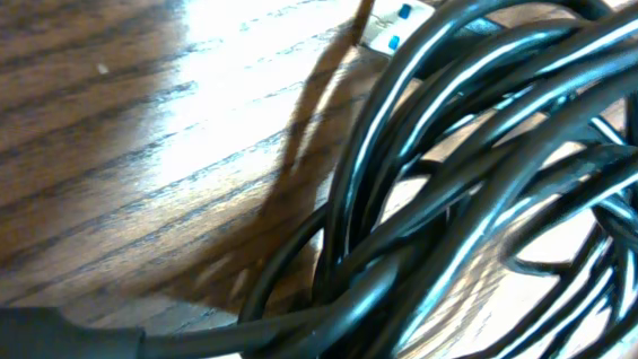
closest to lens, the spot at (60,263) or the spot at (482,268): spot at (60,263)
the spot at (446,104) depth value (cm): 7
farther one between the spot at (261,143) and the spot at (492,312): spot at (492,312)
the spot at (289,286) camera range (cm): 9
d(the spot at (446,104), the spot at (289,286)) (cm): 6
